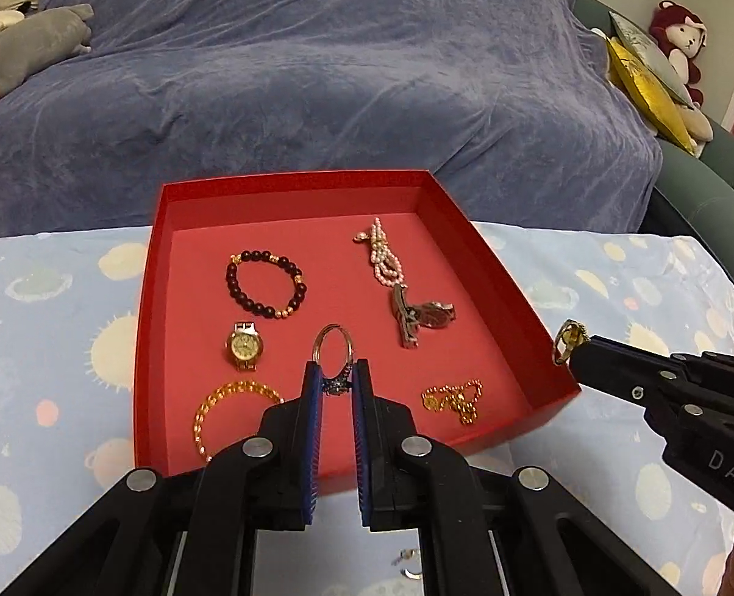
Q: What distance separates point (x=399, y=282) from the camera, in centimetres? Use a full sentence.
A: Point (x=399, y=282) appears at a camera distance of 29.9cm.
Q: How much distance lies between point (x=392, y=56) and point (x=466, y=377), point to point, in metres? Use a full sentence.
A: The direct distance between point (x=392, y=56) and point (x=466, y=377) works out to 0.867m.
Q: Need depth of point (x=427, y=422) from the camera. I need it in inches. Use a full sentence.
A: Point (x=427, y=422) lies at roughly 8.8in from the camera.
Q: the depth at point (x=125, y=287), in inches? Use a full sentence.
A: Point (x=125, y=287) lies at roughly 9.8in from the camera.
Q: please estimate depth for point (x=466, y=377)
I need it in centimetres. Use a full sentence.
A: The camera sees point (x=466, y=377) at a depth of 25.2cm.
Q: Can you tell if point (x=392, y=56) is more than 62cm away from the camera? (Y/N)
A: Y
